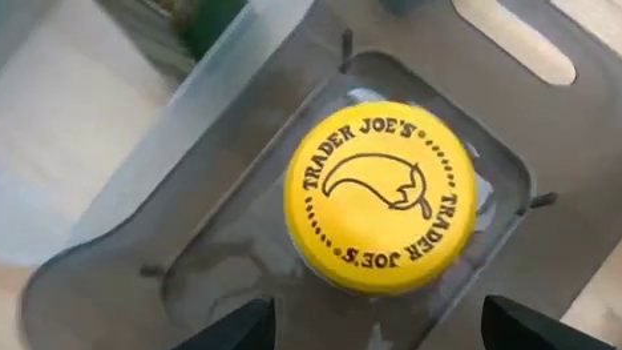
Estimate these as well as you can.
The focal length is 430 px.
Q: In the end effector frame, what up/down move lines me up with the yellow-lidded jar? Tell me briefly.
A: Target offset 27 millimetres up.
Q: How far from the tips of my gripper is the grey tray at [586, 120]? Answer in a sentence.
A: I'd put it at 190 millimetres.
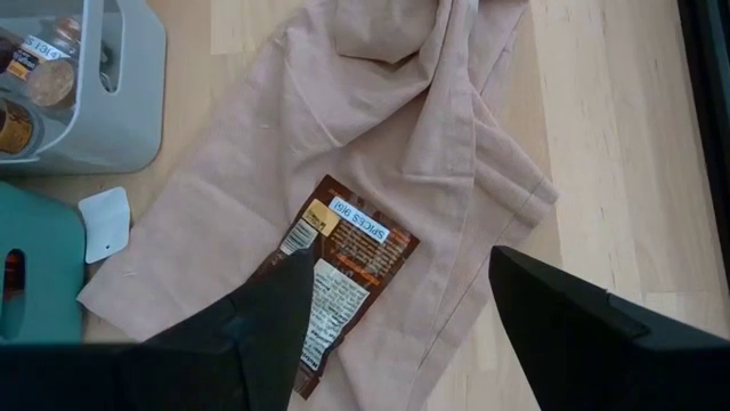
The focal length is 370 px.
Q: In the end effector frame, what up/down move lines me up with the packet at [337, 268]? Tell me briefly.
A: Target offset 66 millimetres down.
